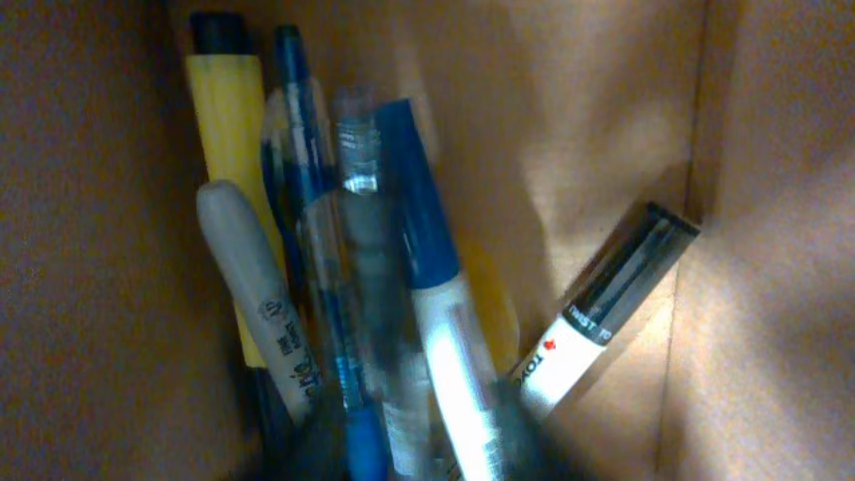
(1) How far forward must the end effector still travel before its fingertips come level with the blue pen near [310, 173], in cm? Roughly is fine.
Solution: Something like 2 cm.
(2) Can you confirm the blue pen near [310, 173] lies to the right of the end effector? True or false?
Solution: false
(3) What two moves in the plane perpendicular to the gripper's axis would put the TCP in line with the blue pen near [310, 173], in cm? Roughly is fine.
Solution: You'd move 3 cm to the left and 4 cm up.
